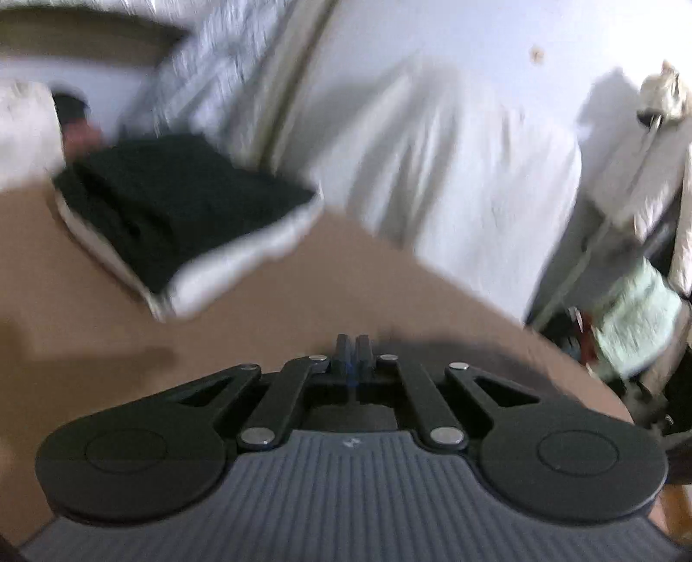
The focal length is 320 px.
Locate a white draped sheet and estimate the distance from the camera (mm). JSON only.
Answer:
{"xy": [433, 164], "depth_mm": 853}

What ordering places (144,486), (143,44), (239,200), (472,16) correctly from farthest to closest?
(472,16) → (143,44) → (239,200) → (144,486)

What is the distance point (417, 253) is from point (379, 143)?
363mm

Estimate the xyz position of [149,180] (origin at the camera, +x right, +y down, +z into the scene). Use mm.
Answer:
(-228, -112, 307)

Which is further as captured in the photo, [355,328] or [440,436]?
[355,328]

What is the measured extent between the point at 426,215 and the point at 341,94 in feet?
2.46

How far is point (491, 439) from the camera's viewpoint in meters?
0.06

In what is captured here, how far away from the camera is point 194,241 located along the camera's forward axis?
32.3cm

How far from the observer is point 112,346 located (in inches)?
9.18

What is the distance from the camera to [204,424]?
2.45 inches

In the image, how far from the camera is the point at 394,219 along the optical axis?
937mm

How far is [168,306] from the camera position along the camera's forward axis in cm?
29.8

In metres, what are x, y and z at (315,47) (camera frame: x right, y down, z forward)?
(-0.137, -0.937, 1.063)

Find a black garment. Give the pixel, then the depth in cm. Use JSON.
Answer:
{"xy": [173, 199], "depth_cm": 31.1}

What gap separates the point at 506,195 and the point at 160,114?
1123 millimetres

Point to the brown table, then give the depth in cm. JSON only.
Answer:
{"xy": [260, 311], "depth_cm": 37.3}

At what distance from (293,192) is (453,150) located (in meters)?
0.54

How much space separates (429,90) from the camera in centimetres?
84.2

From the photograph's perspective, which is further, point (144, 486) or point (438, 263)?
point (438, 263)

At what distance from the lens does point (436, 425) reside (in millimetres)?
65
